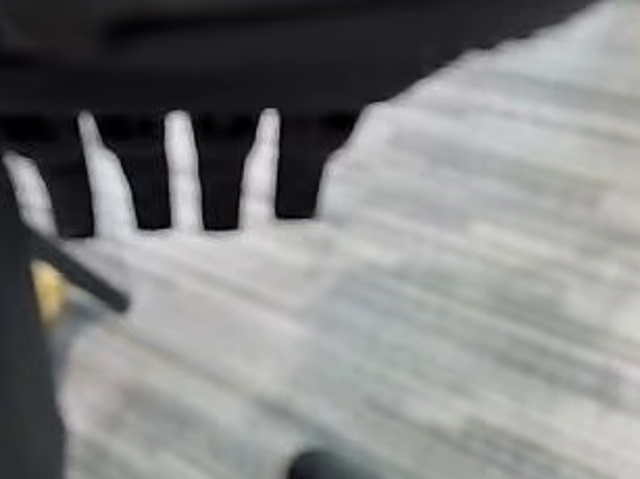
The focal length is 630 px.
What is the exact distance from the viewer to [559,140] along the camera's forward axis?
2.196 ft

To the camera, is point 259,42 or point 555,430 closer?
point 259,42

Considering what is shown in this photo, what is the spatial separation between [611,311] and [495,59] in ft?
0.94

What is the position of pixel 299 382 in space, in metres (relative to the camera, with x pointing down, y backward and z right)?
(0.143, -0.633, -0.023)

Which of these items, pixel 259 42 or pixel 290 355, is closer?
pixel 259 42

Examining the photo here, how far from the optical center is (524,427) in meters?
0.59

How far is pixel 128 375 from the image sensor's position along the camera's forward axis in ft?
2.19

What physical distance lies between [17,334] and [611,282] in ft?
2.03

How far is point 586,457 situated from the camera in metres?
0.57

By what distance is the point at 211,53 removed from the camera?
0.203 ft

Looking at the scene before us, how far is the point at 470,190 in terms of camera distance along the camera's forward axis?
66.8cm

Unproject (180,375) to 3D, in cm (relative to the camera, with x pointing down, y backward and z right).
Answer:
(14.6, -65.7, -15.0)

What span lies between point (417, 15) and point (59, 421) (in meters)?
0.07

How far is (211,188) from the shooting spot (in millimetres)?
120

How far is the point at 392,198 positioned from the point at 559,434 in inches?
10.37

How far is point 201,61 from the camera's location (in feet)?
0.21

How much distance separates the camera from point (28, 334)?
0.247 feet

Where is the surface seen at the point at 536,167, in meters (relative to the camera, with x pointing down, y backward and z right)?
(-0.071, -0.664, 0.208)

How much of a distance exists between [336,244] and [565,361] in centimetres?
23.4

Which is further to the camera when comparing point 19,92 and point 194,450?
point 194,450

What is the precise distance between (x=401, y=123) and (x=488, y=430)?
32.2cm
